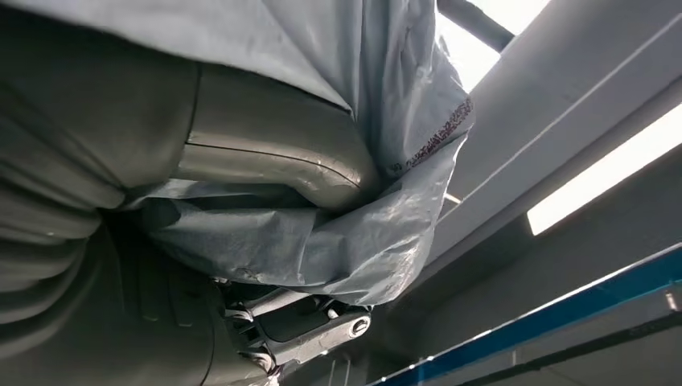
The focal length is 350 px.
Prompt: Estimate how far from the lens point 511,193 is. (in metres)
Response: around 2.85 m

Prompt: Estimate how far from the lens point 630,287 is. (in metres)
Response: around 1.25 m

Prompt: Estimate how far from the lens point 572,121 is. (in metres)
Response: around 2.37 m

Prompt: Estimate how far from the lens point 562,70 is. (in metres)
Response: around 2.21 m

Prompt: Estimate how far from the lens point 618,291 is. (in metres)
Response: around 1.26 m

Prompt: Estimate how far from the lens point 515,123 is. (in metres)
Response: around 2.50 m

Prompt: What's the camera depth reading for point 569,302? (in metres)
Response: around 1.34 m

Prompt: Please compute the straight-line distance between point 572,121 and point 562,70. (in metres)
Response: around 0.38 m

